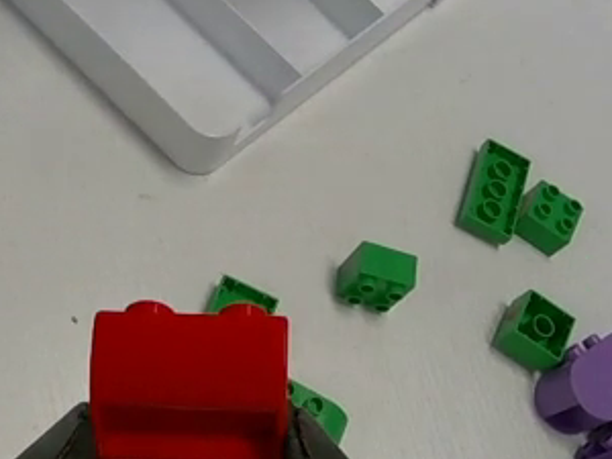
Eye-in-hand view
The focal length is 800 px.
- The green brick at (x=496, y=182) should sit in the middle of the final image. Trimming is not allowed, only adding canvas: which side, left or right? Answer in JSON.
- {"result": "right"}
- After applying np.flipud to the image, which would appear lower, the green lego at (x=533, y=335) or the green brick at (x=496, y=182)? Answer in JSON.
- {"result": "the green brick"}
- If the green brick at (x=496, y=182) is handed over to where the purple brick at (x=604, y=376) sits, which way does it travel in the image, right or left? Answer in JSON.
- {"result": "right"}
- A card covers exactly one half of the image, left or right. Which half must it be if the green lego at (x=533, y=335) is hidden? Answer in JSON.
- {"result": "right"}
- Is the purple brick at (x=604, y=376)'s pixel x-coordinate greater than half the image width? Answer in JSON.
- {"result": "yes"}
- After rotating the image 180 degrees, would the green lego at (x=533, y=335) be shown lower than the green brick at (x=496, y=182)? Answer in JSON.
- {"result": "no"}
